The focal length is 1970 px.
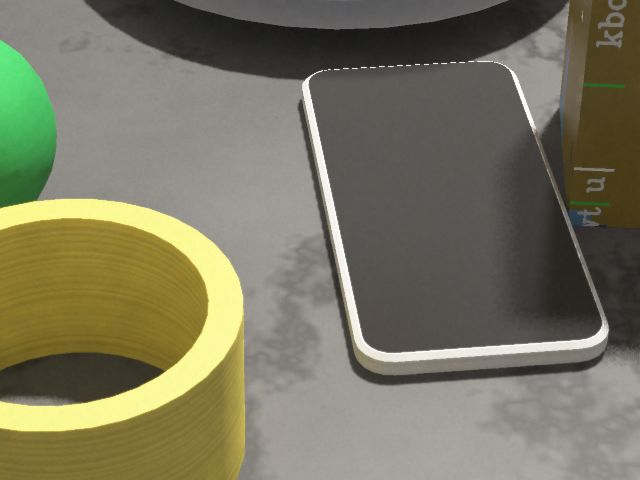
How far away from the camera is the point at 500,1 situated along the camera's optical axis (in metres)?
0.689

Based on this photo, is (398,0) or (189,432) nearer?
(189,432)

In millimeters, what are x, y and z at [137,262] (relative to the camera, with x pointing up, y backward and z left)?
(-6, -540, 50)

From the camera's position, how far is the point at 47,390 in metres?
0.552

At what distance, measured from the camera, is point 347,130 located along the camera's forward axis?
0.641 meters

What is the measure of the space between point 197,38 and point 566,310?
19.7 centimetres

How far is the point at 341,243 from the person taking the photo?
0.594 m

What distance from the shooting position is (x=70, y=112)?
0.663m

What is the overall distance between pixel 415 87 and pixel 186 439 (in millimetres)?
210

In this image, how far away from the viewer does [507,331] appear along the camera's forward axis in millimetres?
561

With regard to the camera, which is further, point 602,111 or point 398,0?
point 398,0

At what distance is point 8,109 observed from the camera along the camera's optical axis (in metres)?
0.568

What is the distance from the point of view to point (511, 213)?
606 millimetres

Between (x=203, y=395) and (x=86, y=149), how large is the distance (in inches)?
7.04

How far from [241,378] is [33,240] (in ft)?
0.238

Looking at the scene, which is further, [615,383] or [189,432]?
[615,383]

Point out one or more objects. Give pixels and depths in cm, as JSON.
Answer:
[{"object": "phone", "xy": [447, 221], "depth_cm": 60.3}]

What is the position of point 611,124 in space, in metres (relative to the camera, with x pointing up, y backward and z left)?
(0.035, -0.591, -0.087)
